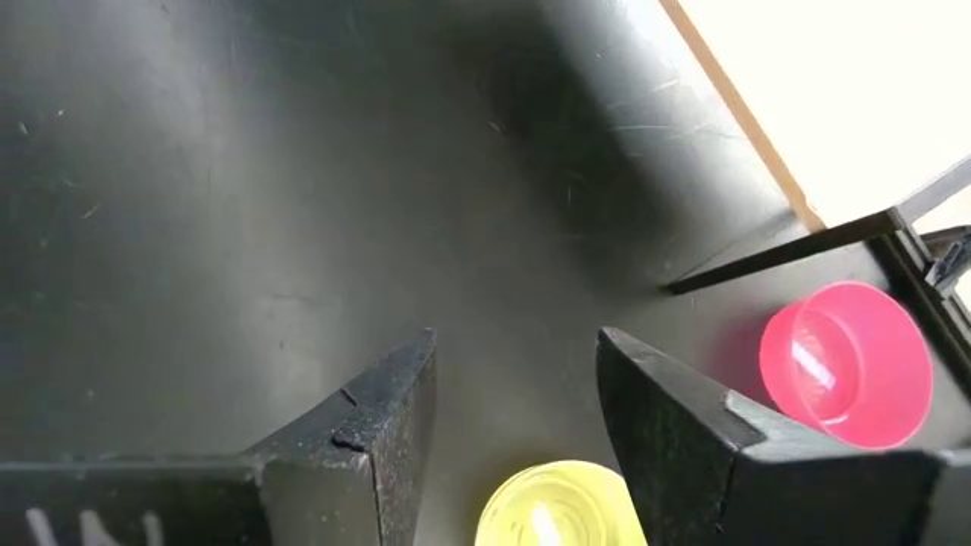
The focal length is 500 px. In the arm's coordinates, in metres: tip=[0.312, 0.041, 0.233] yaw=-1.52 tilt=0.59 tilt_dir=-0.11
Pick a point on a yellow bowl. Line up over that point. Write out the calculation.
Yellow bowl: pixel (556, 508)
Spot straight below the gripper: (463, 375)
Gap right in the picture ≈ 0.064 m
Gap up in the picture ≈ -0.088 m
Picture right, in the arm's axes = (cos(yaw), sin(yaw)) = (cos(-1.52), sin(-1.52)) = (0.051, -0.999)
Picture up, in the arm's axes = (-sin(yaw), cos(yaw)) = (0.999, 0.051)
Move = gap right × picture right + gap up × picture up = 0.064 × (0.051, -0.999) + (-0.088) × (0.999, 0.051) = (-0.085, -0.068) m
New position = tip + move = (0.312, 0.041) + (-0.085, -0.068) = (0.227, -0.027) m
Length of the move = √((-0.085)² + (-0.068)²) = 0.109 m
Lined up already (within 0.02 m)? 0.109 ≥ 0.02, so no
